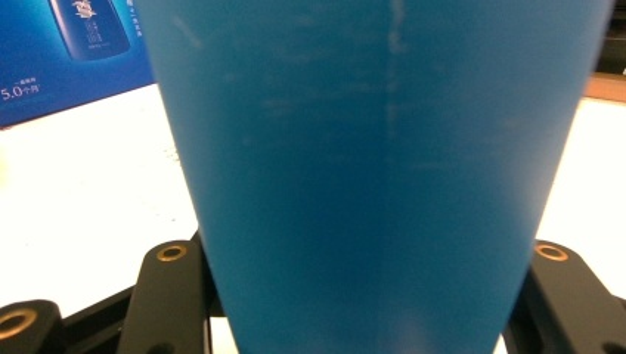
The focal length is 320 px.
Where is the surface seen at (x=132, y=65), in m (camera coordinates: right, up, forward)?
(-0.231, 0.142, 0.408)

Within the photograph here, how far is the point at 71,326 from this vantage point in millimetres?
70

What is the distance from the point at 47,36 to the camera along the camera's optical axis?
33.9cm

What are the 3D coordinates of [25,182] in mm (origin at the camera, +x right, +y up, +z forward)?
(-220, -4, 244)

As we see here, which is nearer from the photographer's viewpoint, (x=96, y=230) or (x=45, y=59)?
(x=96, y=230)

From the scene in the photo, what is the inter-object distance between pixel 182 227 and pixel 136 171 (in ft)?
0.291

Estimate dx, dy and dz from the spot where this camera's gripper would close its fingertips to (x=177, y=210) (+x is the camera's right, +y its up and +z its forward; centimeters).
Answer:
(-9.4, -1.5, 9.1)

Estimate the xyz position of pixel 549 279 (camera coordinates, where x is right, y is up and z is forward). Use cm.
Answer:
(5.4, -2.3, 7.2)

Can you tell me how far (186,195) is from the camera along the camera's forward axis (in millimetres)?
217

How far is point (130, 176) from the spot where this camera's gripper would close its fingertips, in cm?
19.6

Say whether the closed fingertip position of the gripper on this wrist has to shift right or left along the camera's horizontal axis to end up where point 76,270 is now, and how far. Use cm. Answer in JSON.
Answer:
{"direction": "left", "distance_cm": 13.3}

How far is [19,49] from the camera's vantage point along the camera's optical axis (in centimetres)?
33.0

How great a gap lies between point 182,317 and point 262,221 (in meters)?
0.030

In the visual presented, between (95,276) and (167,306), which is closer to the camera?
(167,306)

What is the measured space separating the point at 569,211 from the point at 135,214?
26.0 centimetres

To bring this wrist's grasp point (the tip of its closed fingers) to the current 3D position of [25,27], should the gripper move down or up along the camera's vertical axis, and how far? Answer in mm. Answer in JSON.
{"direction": "up", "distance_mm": 159}

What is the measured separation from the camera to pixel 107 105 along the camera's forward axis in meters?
0.380

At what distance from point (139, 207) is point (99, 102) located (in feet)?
0.858

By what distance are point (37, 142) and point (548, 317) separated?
15.66 inches

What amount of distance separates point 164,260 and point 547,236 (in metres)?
0.183

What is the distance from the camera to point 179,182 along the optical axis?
0.231m

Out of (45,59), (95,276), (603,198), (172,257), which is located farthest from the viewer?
(45,59)

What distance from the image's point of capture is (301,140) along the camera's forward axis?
1.73 inches

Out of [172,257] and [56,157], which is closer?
[172,257]

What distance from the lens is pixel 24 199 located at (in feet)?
0.739

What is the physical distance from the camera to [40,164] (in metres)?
0.267

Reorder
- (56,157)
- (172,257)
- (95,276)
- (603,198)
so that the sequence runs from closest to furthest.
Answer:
(172,257), (95,276), (603,198), (56,157)
